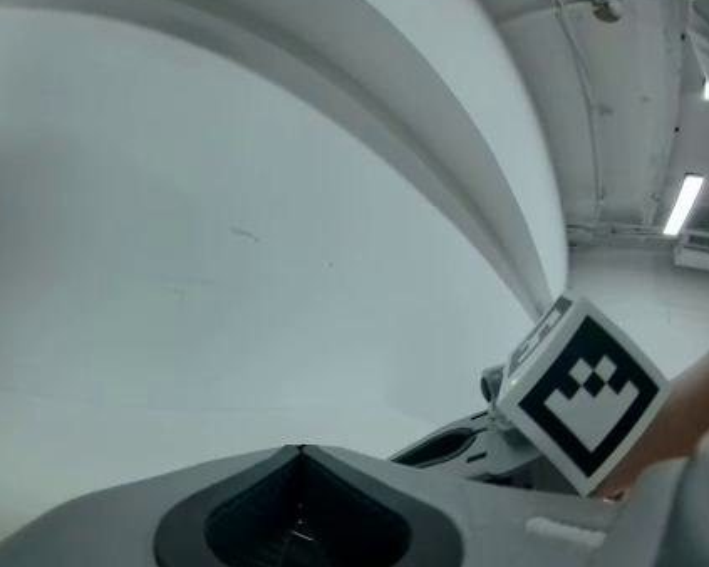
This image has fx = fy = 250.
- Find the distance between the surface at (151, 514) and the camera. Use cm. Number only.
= 3.3
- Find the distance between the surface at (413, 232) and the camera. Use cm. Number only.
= 65.7
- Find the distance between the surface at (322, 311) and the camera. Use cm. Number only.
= 46.2
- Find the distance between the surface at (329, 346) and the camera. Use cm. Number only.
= 47.5
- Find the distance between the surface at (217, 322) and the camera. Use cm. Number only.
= 32.6
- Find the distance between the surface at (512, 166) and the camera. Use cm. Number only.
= 79.6
